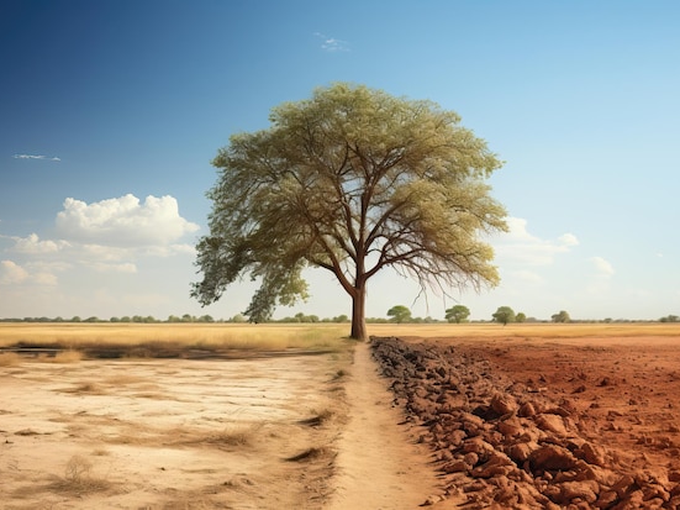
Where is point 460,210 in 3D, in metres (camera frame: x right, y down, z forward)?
(6.52, -2.40, 32.66)

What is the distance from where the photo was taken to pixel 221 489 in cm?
616

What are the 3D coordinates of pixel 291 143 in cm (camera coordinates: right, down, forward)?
(-257, -596, 3278)

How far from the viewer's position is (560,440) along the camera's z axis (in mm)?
7597

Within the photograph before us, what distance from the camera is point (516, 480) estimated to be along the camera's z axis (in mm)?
6409

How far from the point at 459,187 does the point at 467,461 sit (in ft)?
90.8

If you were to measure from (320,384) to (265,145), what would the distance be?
19934 mm

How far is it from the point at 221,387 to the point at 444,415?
6.79 metres

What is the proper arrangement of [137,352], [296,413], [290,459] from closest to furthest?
[290,459], [296,413], [137,352]

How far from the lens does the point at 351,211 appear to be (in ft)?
112

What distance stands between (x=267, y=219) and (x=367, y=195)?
241 inches

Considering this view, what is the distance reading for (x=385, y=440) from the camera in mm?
9289

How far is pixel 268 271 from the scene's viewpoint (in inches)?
1322

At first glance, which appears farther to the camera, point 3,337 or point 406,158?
point 3,337

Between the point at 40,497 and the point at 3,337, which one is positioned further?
the point at 3,337

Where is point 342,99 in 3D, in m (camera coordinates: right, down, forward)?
(0.14, -8.22, 32.23)

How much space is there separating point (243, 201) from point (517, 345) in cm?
1682

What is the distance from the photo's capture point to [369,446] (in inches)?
344

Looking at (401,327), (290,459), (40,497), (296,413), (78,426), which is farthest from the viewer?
(401,327)

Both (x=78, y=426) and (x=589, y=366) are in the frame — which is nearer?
(x=78, y=426)

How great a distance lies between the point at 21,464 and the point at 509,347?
26.9 meters

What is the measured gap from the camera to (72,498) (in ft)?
18.8

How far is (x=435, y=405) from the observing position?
11733 mm
